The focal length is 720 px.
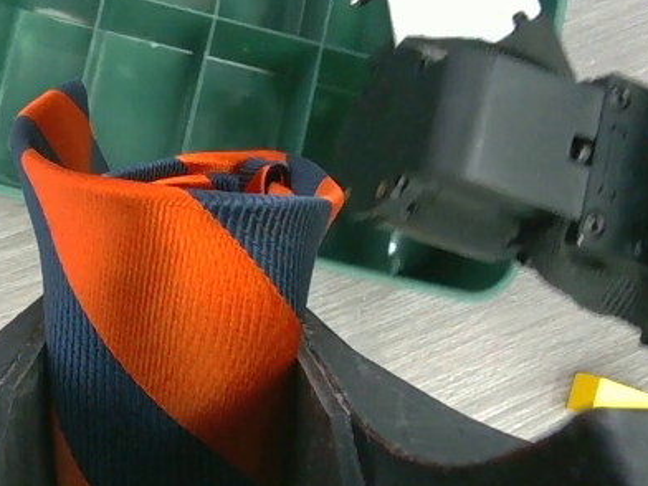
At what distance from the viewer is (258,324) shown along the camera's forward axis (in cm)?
10.7

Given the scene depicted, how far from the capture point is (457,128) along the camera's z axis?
7.83 inches

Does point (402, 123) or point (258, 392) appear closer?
point (258, 392)

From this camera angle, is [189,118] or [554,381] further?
[554,381]

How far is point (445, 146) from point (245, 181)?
3.39 inches

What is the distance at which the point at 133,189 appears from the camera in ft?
0.318

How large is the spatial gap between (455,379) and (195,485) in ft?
1.261

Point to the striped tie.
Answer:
[174,278]

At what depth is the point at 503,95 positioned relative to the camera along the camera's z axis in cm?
20.1

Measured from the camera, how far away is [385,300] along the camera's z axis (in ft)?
1.531

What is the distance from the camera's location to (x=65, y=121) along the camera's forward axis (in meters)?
0.131

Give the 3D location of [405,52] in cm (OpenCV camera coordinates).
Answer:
(2.4, -5.8, 22.4)

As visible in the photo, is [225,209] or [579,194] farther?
[579,194]

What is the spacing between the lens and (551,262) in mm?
234

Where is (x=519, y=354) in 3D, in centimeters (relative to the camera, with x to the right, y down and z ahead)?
(12.1, 7.1, 49.2)

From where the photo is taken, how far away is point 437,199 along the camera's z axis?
0.704 ft

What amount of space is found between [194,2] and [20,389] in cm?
38.4

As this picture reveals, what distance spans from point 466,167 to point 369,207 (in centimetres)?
3.5
